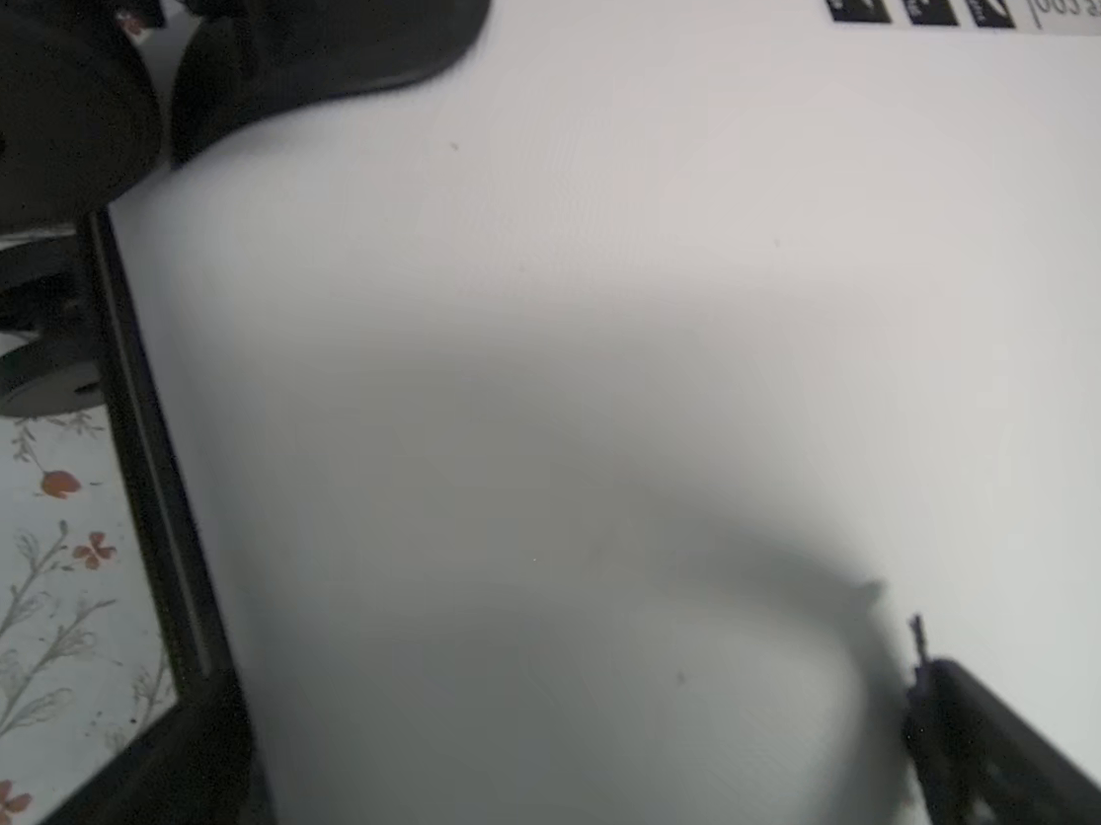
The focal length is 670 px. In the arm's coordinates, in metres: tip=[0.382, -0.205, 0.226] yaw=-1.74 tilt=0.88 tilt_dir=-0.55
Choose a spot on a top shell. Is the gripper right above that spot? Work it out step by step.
Top shell: at (659, 343)
Going straight down, the gripper lands at: (577, 706)
Offset right in the picture ~ 0.006 m
Offset up in the picture ~ 0.047 m
Picture right, in the arm's axes = (cos(yaw), sin(yaw)) = (cos(-1.74), sin(-1.74)) = (-0.168, -0.986)
Picture up, in the arm's axes = (-sin(yaw), cos(yaw)) = (0.986, -0.168)
Move = offset right * picture right + offset up * picture up = 0.006 * (-0.168, -0.986) + 0.047 * (0.986, -0.168) = (0.045, -0.014) m
New position = tip + move = (0.382, -0.205) + (0.045, -0.014) = (0.427, -0.219) m
Distance to move = sqrt(0.045**2 + (-0.014)**2) = 0.047 m
Lined up (within 0.02 m)? 0.047 >= 0.02, so no
